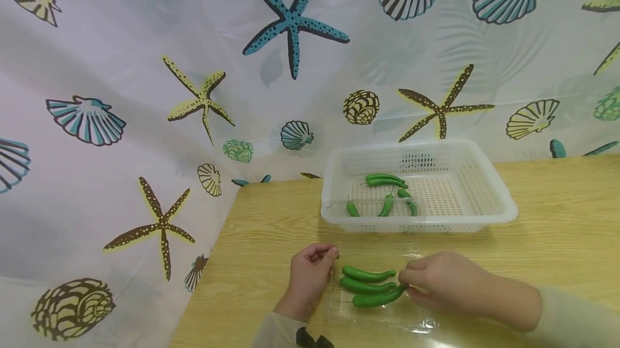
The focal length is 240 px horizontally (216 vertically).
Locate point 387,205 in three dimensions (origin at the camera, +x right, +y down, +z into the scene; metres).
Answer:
(0.190, 0.084, 0.581)

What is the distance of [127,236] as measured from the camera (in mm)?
401

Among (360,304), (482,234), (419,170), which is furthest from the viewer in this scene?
(419,170)

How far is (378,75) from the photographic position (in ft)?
1.638

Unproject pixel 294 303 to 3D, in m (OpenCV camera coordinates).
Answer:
(-0.024, 0.240, 0.403)

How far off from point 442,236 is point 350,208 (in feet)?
0.675

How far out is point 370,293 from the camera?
445 mm

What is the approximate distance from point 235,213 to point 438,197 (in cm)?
54.2

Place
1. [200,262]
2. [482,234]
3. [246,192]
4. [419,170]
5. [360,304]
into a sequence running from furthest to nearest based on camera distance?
[246,192], [419,170], [200,262], [482,234], [360,304]

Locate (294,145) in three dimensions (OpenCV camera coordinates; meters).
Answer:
(-0.039, -0.082, 0.646)

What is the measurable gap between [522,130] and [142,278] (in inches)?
33.40

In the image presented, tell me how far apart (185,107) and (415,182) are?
1.881 feet

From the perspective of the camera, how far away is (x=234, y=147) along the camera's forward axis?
66.6 cm

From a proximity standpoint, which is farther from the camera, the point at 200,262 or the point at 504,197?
the point at 200,262

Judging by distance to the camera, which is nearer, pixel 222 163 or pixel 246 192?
pixel 222 163

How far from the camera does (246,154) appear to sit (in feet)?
2.263

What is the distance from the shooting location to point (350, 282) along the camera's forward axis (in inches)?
18.33

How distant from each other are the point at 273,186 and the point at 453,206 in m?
0.491

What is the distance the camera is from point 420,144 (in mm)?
617

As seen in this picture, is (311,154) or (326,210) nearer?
(326,210)

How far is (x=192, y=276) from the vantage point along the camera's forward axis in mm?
544

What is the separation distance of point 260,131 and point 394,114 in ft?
1.088

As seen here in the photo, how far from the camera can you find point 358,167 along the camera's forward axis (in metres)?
0.672
